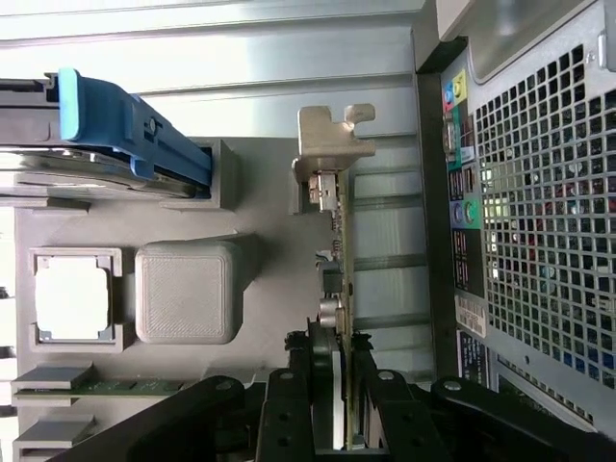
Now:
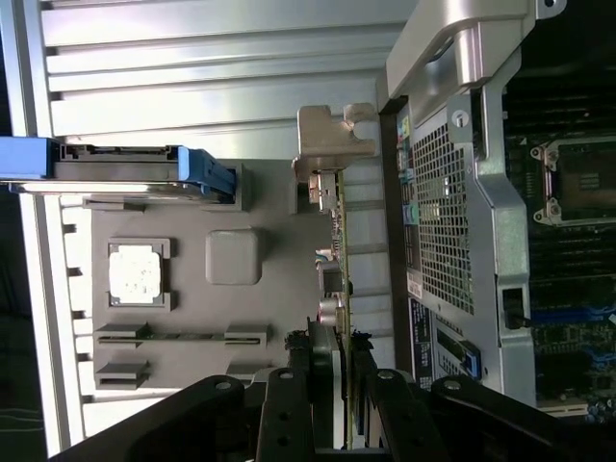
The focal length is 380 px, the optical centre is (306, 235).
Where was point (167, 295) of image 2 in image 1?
[119, 327]
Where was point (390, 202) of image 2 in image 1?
[430, 197]
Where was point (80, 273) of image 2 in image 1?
[5, 295]
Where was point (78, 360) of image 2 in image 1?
[2, 414]
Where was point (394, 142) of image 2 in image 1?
[438, 112]
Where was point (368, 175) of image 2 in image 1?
[398, 161]
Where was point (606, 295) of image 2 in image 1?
out of view
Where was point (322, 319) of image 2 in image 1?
on the gripper
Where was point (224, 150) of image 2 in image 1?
[200, 126]
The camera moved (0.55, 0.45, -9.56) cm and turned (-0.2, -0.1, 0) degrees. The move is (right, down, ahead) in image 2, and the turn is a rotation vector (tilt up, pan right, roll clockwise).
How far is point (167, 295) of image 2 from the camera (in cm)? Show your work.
Match in image 1: (119, 327)
Lens distortion: small
Without the rotation = (119, 327) rotated by (0.2, 0.1, 0) degrees = (120, 326)
Parallax in x = 120 - 167 = -47 px
Pixels from centre = 120 - 306 = -186 px
Depth = (focal length * move right - pixels from centre * move ahead) / parallax = (380 * 0.55 - (-186) * (-9.56)) / (-47) = (209 - 1778.16) / (-47) = -1569.16 / (-47) = 33.4 cm
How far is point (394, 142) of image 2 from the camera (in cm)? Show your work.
Match in image 1: (438, 112)
Lens distortion: small
Without the rotation = (438, 112) rotated by (0.2, 0.1, 0) degrees = (439, 110)
Parallax in x = 439 - 394 = 45 px
Pixels from centre = 439 - 306 = 133 px
Depth = (focal length * move right - pixels from centre * move ahead) / parallax = (380 * 0.55 - 133 * (-9.56)) / 45 = (209 - (-1271.48)) / 45 = 1480.48 / 45 = 32.9 cm
